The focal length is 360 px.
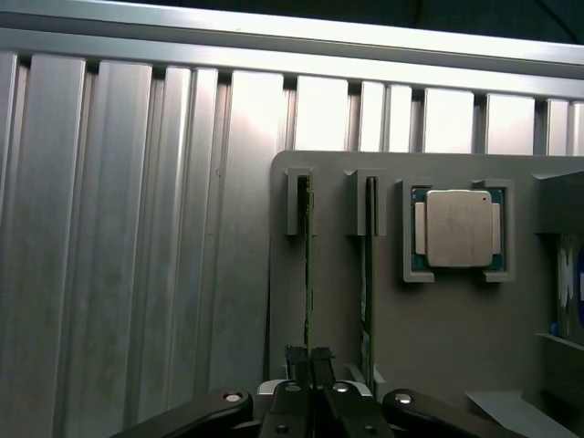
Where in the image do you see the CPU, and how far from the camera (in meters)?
[453, 227], 0.194 meters

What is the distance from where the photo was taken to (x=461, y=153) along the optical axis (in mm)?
219

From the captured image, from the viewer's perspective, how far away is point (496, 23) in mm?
1124

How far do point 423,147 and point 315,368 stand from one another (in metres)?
0.157

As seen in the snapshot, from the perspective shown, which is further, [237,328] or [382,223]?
[237,328]

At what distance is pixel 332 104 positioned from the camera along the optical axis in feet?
0.718

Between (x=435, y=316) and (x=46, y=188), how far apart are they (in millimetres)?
238

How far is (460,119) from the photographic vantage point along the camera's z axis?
22.1cm

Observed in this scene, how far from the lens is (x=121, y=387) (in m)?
0.205

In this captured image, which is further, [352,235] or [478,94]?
[478,94]

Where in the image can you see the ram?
(309,275)

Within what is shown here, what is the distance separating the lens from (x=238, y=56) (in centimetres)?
21.7

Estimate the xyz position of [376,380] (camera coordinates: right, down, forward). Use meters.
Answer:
(0.044, 0.082, 0.185)

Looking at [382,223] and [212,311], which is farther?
[212,311]

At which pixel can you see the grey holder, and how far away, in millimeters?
[438, 338], 205 millimeters

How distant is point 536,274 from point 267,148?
0.575 feet

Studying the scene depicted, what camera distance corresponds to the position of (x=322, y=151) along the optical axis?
21.1cm

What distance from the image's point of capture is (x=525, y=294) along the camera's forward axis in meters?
0.209

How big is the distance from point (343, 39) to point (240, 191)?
0.371 ft

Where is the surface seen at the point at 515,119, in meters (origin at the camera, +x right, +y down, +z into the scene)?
(0.140, -0.065, 0.223)
